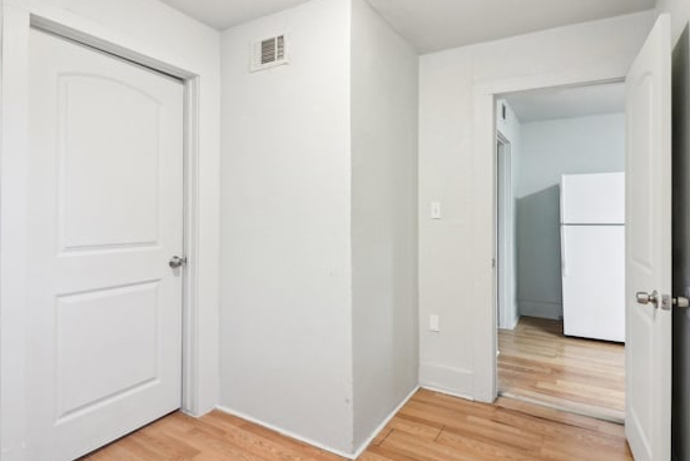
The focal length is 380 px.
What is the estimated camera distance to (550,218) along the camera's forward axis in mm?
4606

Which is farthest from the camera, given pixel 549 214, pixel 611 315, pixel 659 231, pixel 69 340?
pixel 549 214

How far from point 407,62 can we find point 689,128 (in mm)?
1611

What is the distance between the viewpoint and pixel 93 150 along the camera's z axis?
195 centimetres

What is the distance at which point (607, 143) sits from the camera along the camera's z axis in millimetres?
4265

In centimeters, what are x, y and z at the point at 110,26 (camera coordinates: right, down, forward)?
(-113, -98, 189)

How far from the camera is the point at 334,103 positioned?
1960 millimetres

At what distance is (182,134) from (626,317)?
8.94 feet

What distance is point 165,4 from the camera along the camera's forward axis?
2106 millimetres

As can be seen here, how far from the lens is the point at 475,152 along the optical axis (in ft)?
8.17

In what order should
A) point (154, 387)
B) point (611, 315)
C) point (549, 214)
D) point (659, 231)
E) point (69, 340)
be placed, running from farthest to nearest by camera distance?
1. point (549, 214)
2. point (611, 315)
3. point (154, 387)
4. point (69, 340)
5. point (659, 231)

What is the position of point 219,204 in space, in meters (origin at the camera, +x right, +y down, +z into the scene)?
(-0.77, -0.16, 2.42)

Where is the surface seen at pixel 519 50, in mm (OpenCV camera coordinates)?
(1112, -1146, 2371)

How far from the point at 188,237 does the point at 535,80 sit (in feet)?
7.67

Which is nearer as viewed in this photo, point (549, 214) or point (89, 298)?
point (89, 298)

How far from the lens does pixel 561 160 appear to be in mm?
4507

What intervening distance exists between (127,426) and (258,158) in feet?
5.30

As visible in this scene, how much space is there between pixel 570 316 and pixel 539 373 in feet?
3.91

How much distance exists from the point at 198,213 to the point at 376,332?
1.26 metres

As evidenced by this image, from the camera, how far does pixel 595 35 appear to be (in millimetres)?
2168

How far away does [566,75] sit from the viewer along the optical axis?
2.24 m

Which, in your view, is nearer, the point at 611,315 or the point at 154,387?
the point at 154,387

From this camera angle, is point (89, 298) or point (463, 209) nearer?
point (89, 298)
